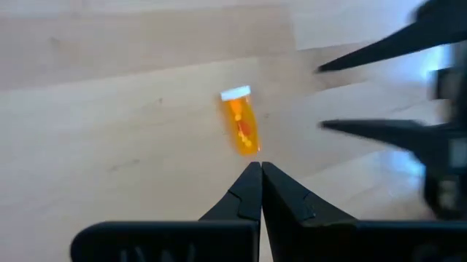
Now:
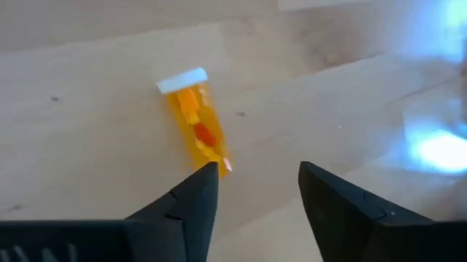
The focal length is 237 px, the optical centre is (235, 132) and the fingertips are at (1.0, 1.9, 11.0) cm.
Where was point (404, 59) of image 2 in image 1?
[388, 83]
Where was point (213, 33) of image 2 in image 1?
[252, 63]
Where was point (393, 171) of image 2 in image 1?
[373, 168]
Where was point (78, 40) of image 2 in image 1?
[175, 67]
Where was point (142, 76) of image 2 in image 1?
[210, 89]
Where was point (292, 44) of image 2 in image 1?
[304, 72]
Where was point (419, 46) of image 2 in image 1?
[401, 74]
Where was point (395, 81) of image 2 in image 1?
[379, 100]
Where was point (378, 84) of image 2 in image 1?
[366, 101]
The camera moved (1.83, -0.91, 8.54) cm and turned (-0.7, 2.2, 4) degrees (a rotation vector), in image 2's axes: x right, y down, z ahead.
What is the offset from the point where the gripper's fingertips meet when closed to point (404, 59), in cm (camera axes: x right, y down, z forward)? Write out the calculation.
Match in image 1: (388, 83)
Lens distortion: small
Without the rotation = (388, 83) rotated by (0.7, -2.2, -4) degrees = (372, 71)
Parallax in x = 372 - 404 = -32 px
Pixels from centre = 372 - 235 = 137 px
Depth = (focal length · move right - pixels from centre · move ahead) / parallax = (237 · 1.83 - 137 · 8.54) / (-32) = (433.71 - 1169.98) / (-32) = -736.27 / (-32) = 23.0 cm
Right of the camera ≈ 16.6 cm
Down from the camera ≈ -7.2 cm
Offset = (right, down, depth) - fingertips = (16.6, -7.2, 23.0) - (1.0, 1.9, 11.0) = (15.6, -9.1, 12.0) cm
If I closed now, would that point be between the fingertips? no
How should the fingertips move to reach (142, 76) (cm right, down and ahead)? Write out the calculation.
Match in image 1: (210, 89)
Lens distortion: small
Without the rotation = (210, 89) rotated by (0.7, -2.2, -4) degrees = (198, 88)
Parallax in x = 198 - 142 = 56 px
Pixels from centre = 198 - 235 = -37 px
Depth = (focal length · move right - pixels from centre · move ahead) / parallax = (237 · 1.83 - (-37) · 8.54) / 56 = (433.71 - (-315.98)) / 56 = 749.69 / 56 = 13.4 cm
Right of the camera = (x - centre x) · depth / focal length = (142 - 235) · 13.4 / 237 = -5.3 cm
Down from the camera = (y - centre y) · depth / focal length = (76 - 132) · 13.4 / 237 = -3.2 cm
Offset = (right, down, depth) - fingertips = (-5.3, -3.2, 13.4) - (1.0, 1.9, 11.0) = (-6.3, -5.1, 2.4) cm
If I closed now, would that point be between the fingertips? no
